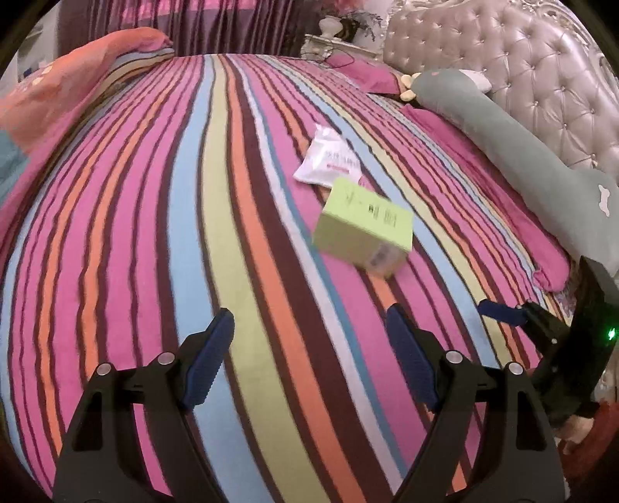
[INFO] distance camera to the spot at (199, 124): 320 mm
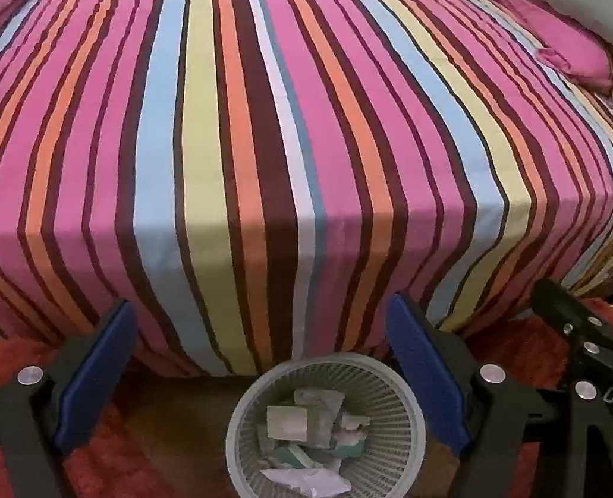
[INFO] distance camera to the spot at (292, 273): 289 mm
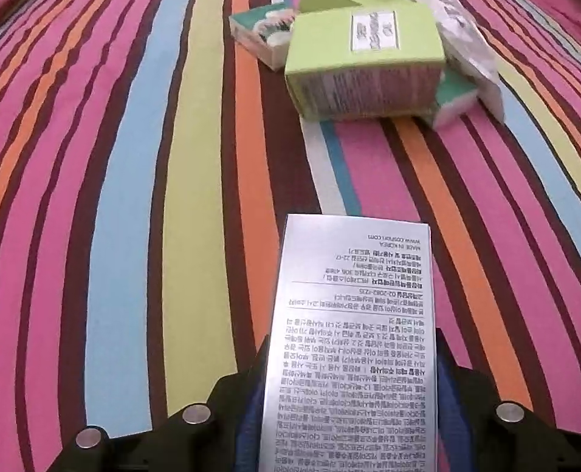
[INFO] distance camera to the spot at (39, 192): 185 mm
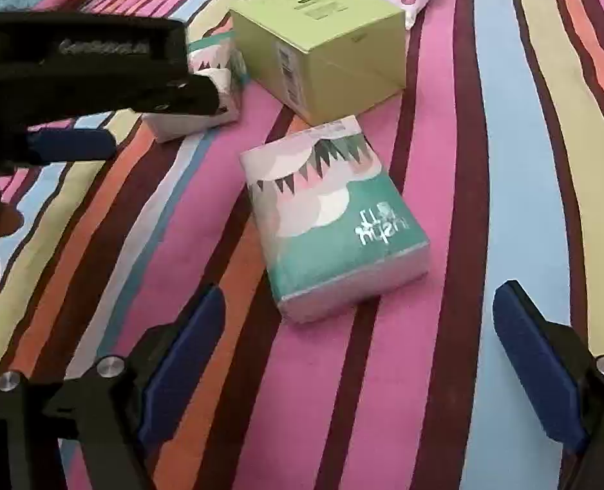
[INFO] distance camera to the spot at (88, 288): 168 mm
